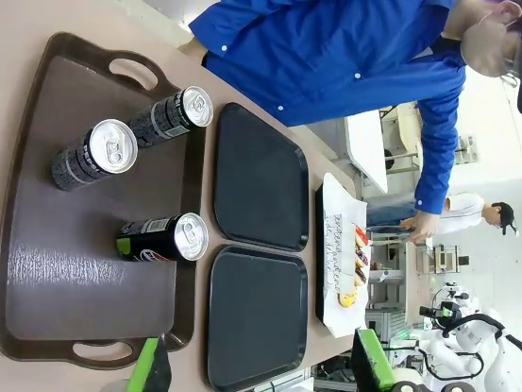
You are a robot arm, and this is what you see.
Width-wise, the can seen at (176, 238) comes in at 1.8 inches.
